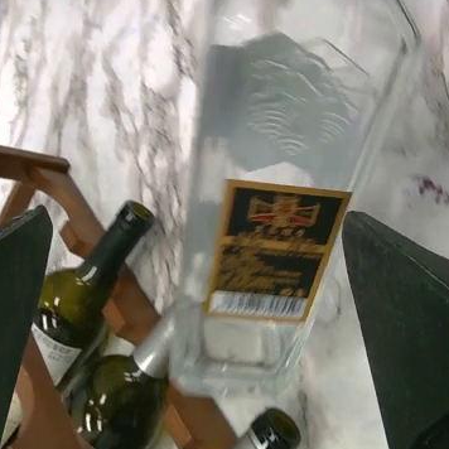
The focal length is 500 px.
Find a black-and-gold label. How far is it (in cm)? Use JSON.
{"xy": [278, 233], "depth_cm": 17.8}
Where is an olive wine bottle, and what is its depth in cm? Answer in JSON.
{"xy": [117, 400], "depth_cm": 34.1}
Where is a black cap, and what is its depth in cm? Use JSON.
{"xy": [278, 435], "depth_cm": 27.5}
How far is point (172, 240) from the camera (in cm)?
41.0
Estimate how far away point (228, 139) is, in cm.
16.5
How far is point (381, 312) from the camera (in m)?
0.12
